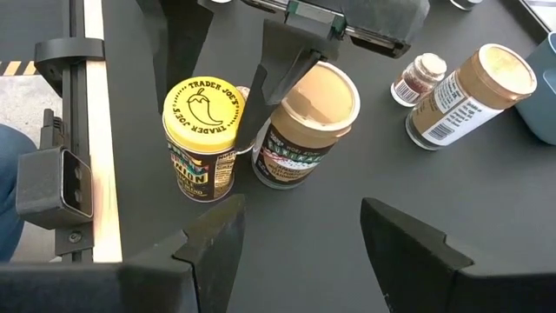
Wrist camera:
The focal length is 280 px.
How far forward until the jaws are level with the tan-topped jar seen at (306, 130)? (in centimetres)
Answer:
Looks like 7.5 cm.
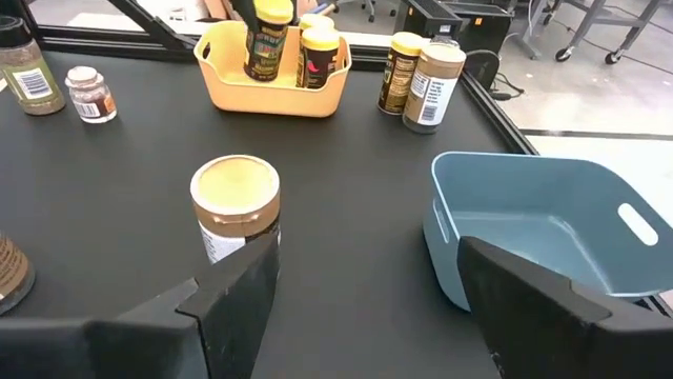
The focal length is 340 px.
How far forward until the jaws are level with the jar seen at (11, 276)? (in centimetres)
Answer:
Looks like 11.6 cm.
